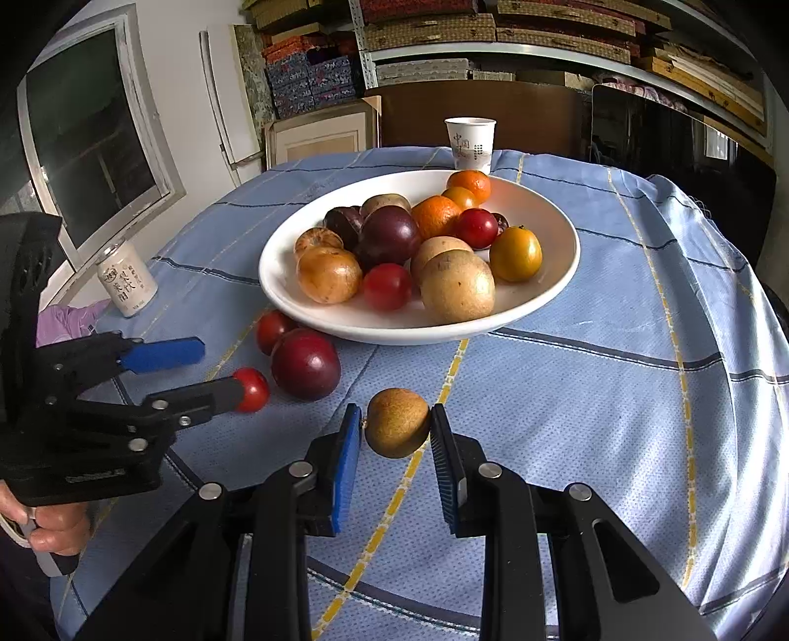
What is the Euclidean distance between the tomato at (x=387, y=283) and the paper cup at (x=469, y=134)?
30.6 cm.
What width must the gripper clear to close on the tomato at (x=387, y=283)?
3.1 cm.
